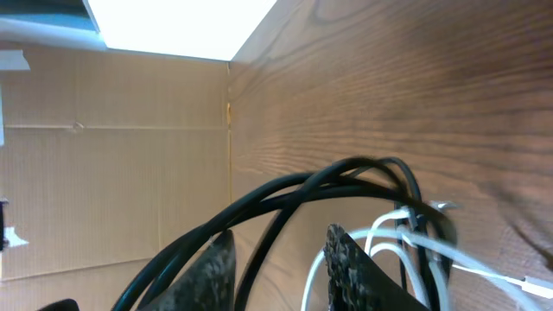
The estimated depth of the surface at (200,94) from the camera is 88.6 centimetres.
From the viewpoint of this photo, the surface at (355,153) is 34.6 centimetres away.
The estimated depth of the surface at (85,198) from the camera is 76.4 centimetres.
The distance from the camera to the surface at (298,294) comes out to 49.1 centimetres.
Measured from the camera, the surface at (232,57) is 87.3 centimetres away.
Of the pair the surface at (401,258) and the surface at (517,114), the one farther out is the surface at (401,258).
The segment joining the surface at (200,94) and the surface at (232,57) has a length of 15.3 centimetres.
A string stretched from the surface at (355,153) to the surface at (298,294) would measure 29.2 centimetres.
